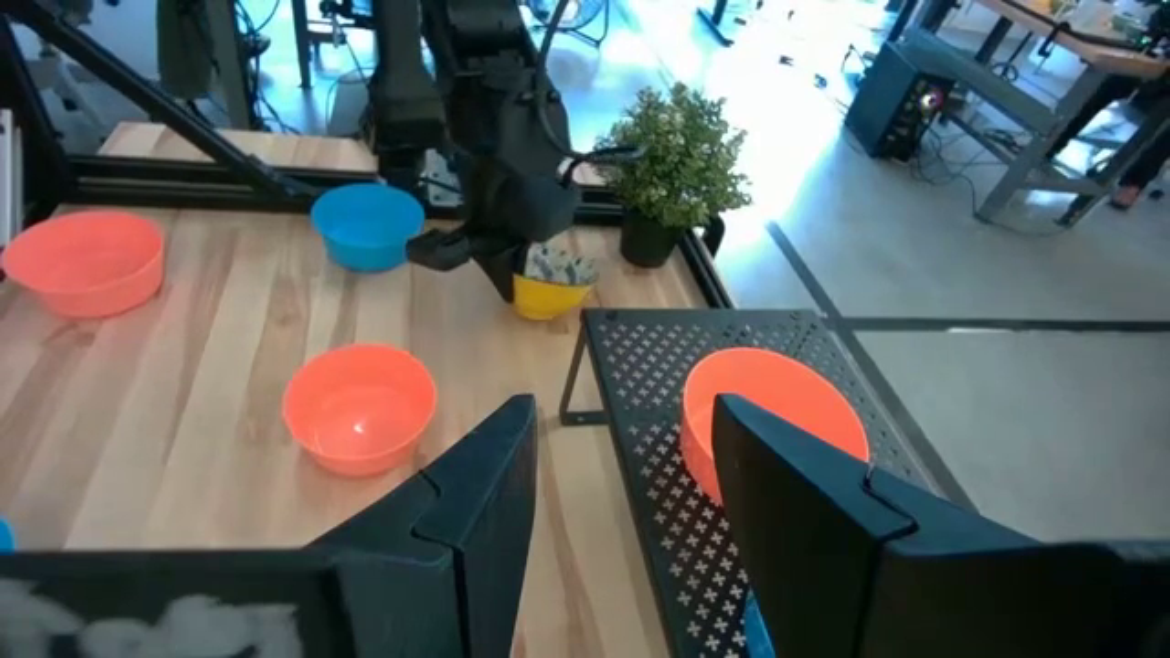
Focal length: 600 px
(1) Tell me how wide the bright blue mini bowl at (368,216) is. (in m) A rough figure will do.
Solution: 0.11m
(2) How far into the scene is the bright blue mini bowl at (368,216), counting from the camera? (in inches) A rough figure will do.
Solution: 27in
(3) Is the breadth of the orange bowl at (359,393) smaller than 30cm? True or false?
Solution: true
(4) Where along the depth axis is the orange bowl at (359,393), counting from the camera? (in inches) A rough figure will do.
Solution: 21in
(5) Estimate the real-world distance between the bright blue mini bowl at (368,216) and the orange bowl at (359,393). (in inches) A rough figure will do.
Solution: 10in
